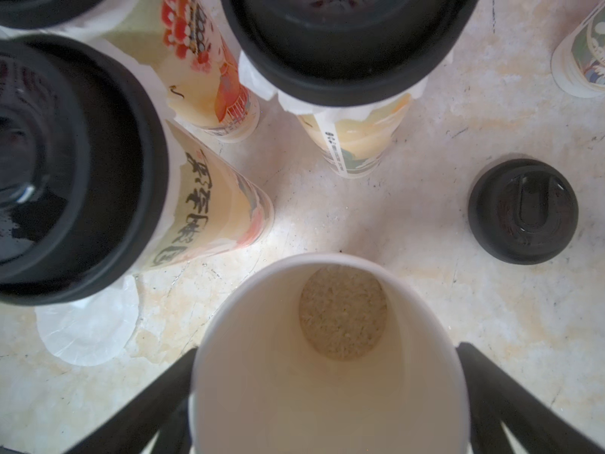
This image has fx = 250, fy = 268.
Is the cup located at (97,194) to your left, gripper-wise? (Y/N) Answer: Y
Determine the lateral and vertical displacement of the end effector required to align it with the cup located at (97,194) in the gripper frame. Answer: It's 7.3 cm left and 6.0 cm up in the gripper's frame.
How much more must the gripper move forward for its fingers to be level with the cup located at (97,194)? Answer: Close to 1.2 cm.
